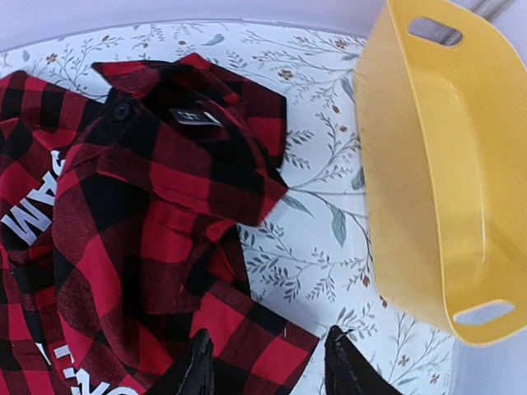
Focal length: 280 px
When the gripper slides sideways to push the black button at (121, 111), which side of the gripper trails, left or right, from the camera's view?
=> right
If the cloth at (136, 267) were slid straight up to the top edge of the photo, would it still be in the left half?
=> yes
